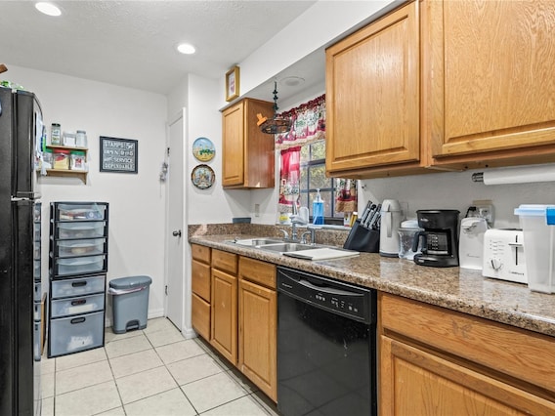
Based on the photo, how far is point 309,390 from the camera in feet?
5.01

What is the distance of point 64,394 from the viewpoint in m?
1.97

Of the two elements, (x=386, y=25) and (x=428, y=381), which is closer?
(x=428, y=381)

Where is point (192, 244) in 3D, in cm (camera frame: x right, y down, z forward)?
(-81, 35, 290)

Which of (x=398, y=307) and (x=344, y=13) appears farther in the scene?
(x=344, y=13)

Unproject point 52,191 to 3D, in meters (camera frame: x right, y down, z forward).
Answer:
(-2.16, -0.15, 2.87)

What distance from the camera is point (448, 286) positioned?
1116 mm

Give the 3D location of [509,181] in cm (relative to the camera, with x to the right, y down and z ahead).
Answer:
(99, -12, 137)

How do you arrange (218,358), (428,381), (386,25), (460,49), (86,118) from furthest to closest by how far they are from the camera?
1. (86,118)
2. (218,358)
3. (386,25)
4. (460,49)
5. (428,381)

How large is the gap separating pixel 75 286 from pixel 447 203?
2.90 metres

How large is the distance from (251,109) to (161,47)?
885 millimetres

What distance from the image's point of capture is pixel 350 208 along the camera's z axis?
2.29 m

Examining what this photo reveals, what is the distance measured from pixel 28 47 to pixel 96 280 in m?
2.00

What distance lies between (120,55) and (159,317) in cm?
266

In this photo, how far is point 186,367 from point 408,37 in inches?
101

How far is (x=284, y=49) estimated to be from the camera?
7.32 ft

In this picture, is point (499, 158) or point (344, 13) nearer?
point (499, 158)

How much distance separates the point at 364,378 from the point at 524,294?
642 mm

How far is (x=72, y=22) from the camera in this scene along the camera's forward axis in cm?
211

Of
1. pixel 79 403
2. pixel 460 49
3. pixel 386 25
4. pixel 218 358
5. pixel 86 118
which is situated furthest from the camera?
pixel 86 118

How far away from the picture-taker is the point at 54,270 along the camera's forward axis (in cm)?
252

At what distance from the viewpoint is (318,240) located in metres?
2.40

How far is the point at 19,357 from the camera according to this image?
1432 millimetres
